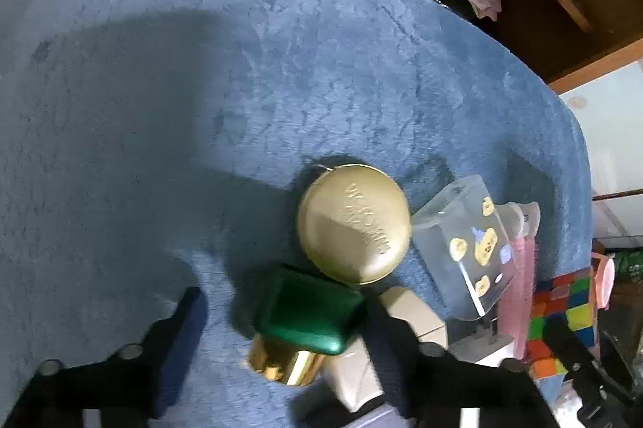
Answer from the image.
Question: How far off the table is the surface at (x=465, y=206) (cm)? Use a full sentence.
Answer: Relative to the table, the height of the surface at (x=465, y=206) is 2.6 cm.

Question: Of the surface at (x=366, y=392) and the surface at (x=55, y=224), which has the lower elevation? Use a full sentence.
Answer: Of the surface at (x=366, y=392) and the surface at (x=55, y=224), the surface at (x=55, y=224) is lower.

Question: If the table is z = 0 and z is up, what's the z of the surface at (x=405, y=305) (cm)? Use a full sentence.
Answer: The surface at (x=405, y=305) is 2.0 cm above the table.

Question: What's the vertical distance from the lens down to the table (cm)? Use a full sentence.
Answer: The camera is 13.3 cm above the table.

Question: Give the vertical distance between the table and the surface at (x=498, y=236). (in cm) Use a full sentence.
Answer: The surface at (x=498, y=236) is 2.8 cm above the table.

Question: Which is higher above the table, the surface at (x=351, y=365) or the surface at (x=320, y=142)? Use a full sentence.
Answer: The one that's higher is the surface at (x=351, y=365).

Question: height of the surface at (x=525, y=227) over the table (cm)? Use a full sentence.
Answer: Measured up from the table, the surface at (x=525, y=227) is at 1.9 cm.

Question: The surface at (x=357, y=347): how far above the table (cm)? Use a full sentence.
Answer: Measured up from the table, the surface at (x=357, y=347) is at 2.3 cm.

